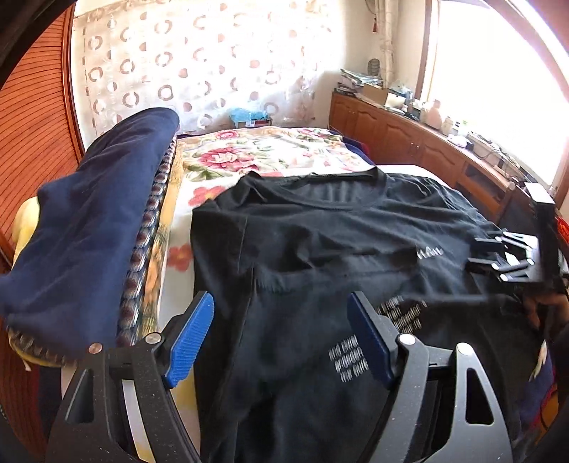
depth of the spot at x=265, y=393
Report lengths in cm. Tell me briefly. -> Roughly 11.7 centimetres from the viewpoint.
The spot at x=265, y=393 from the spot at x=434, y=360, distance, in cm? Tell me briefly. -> 10.4 centimetres or so.
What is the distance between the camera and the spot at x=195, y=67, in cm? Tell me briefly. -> Estimated at 127.1 centimetres.
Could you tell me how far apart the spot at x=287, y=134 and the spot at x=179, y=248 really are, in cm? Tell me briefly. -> Best guess: 120.4 centimetres.
